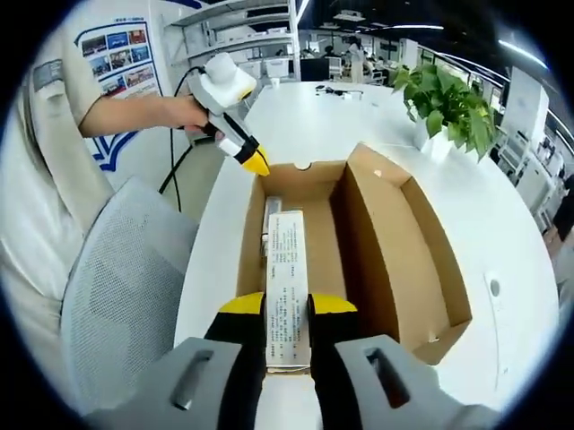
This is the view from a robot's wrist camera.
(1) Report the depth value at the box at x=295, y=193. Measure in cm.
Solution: ~34.3 centimetres
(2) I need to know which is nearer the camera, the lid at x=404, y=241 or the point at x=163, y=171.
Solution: the lid at x=404, y=241
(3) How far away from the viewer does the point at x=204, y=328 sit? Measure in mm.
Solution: ~217 millimetres
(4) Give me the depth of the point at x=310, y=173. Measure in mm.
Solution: ~314 millimetres
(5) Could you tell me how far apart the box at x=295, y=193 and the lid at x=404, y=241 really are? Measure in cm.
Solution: ~20.5 centimetres
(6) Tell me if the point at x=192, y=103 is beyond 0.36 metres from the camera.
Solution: no
